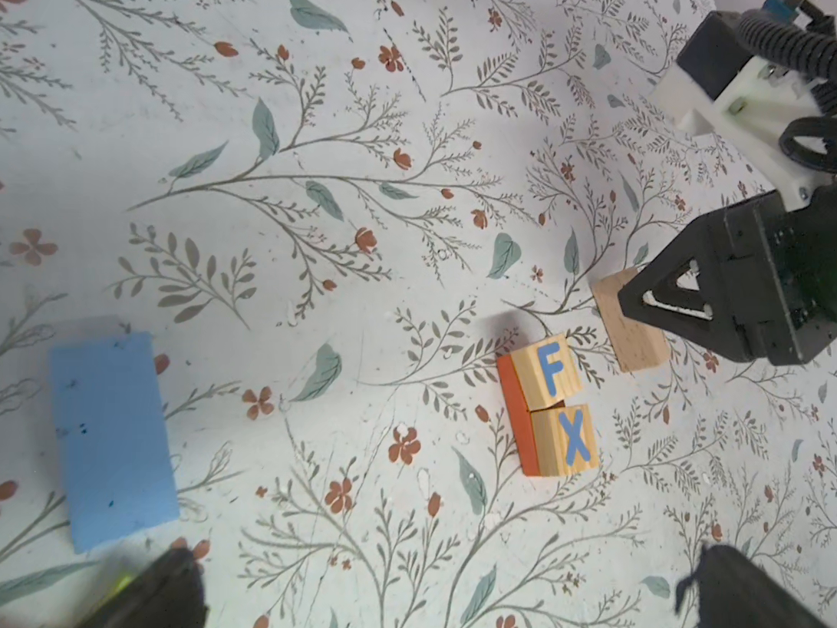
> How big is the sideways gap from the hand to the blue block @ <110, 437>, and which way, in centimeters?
11.0 cm to the left
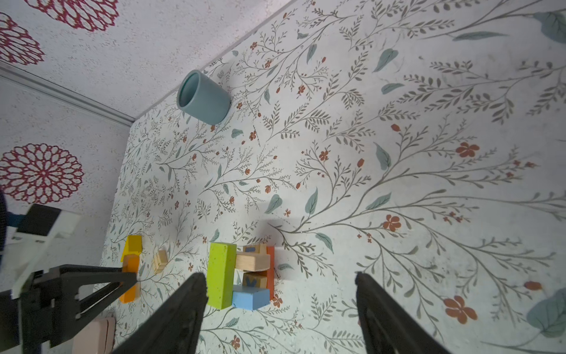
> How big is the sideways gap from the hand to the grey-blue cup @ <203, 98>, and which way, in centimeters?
13.5 cm to the left
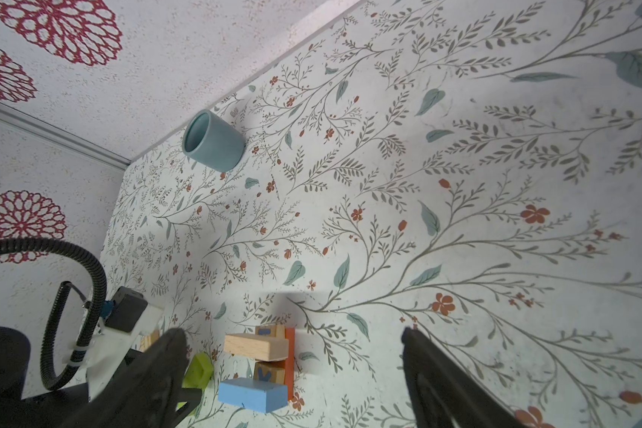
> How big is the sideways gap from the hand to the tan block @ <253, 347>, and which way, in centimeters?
3.5 cm to the left
